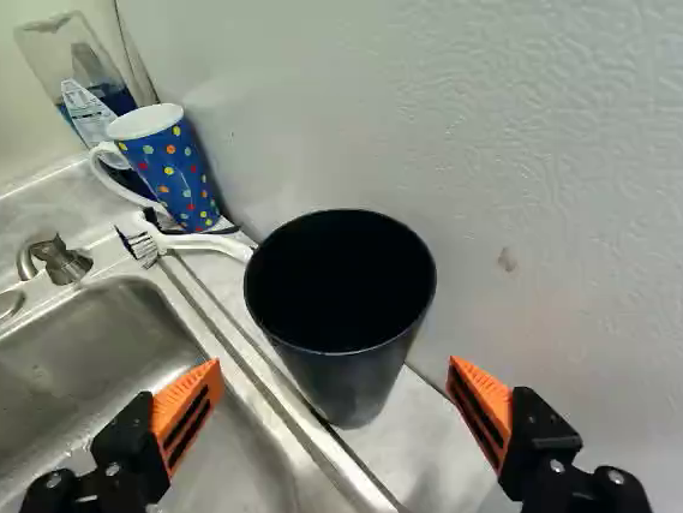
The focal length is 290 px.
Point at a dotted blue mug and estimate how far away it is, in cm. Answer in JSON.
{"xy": [154, 143], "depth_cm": 31.7}
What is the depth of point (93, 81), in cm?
32.5
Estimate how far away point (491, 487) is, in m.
0.22
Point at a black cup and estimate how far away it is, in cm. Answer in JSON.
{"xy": [303, 287], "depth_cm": 18.5}
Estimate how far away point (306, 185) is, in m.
0.24
